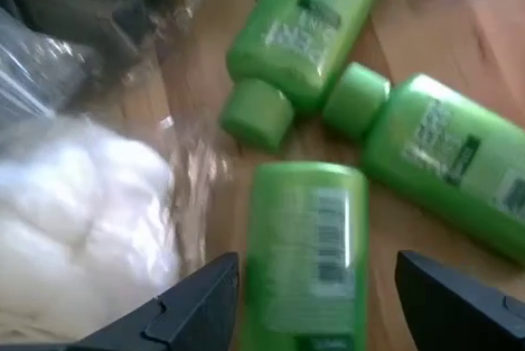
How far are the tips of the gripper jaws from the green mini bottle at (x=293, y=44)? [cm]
around 7 centimeters
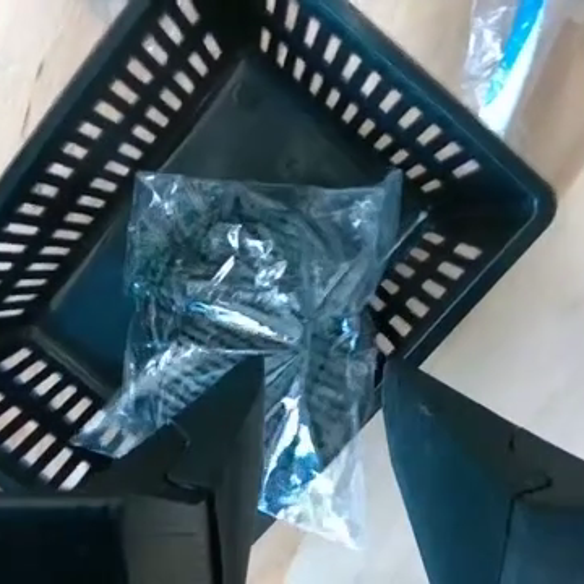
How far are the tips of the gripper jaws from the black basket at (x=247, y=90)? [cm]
around 11 centimeters
